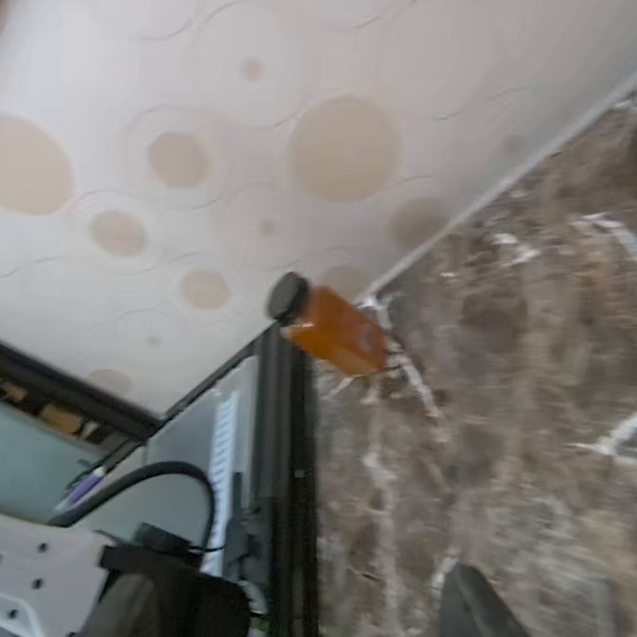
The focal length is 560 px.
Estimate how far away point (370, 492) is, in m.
0.424
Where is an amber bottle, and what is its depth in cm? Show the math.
Position in the image: (325, 323)
Edges: (273, 289), (386, 365)
Apparent size = √((386 − 273)² + (365 − 289)²) = 136 px
True size ≈ 11.7 cm
Depth = focal length × true size / apparent size = 560 × 11.7 / 136 = 48.2 cm
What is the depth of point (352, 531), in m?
0.418
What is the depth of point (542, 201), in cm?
43.2
